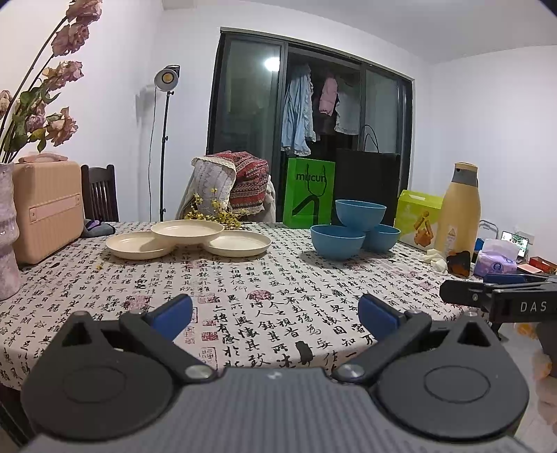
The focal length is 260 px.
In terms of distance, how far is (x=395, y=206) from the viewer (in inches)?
37.60

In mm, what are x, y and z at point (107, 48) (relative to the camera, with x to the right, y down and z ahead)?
(-905, -985, 912)

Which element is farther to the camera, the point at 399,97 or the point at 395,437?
the point at 399,97

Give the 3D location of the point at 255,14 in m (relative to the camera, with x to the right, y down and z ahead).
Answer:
(-0.210, -2.211, 1.959)

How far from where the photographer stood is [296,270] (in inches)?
23.42

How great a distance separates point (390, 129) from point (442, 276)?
9.091ft

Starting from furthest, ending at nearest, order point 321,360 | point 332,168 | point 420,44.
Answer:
point 420,44 > point 332,168 > point 321,360

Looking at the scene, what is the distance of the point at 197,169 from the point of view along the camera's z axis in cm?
149.7

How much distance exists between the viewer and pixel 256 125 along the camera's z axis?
238.3 cm

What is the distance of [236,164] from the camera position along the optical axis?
1468 millimetres

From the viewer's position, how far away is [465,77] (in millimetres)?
2166

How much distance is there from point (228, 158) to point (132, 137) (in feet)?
3.017

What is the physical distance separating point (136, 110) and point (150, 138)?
0.291 meters

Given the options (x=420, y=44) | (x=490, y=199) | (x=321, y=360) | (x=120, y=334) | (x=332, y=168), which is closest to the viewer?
(x=120, y=334)

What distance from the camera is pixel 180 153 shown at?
2.051 m

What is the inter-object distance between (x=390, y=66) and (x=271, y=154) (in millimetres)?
1916

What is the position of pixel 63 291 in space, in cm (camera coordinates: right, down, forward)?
(-39.9, 11.1, 35.9)

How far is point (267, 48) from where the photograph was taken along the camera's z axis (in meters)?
2.179

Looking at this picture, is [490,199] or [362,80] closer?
[490,199]

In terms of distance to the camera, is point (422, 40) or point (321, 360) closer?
point (321, 360)

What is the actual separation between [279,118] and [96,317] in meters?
2.450

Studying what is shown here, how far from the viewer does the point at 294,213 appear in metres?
1.018

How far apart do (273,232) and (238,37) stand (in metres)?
2.281
